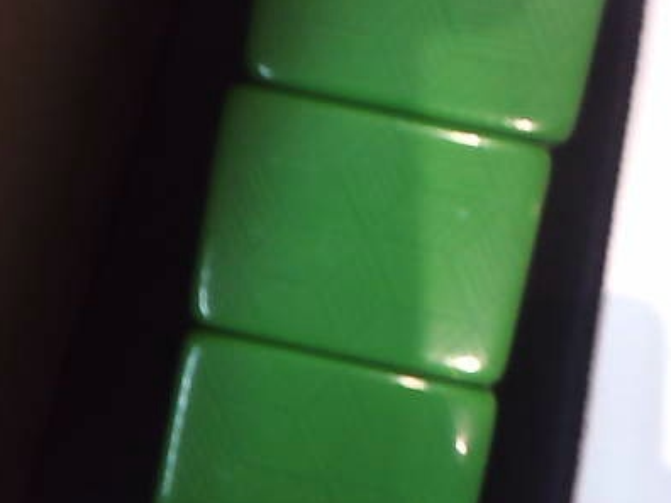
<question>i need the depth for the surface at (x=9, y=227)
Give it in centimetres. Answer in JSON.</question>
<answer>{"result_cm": 8.9}</answer>
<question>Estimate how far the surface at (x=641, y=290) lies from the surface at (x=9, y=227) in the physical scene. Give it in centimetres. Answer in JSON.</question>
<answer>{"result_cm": 9.4}</answer>
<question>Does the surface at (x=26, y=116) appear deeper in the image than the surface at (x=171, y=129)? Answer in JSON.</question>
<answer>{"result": false}</answer>
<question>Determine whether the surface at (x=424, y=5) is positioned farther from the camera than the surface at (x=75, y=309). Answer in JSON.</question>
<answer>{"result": false}</answer>
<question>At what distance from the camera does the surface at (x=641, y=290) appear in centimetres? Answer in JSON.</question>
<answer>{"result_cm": 12.4}</answer>
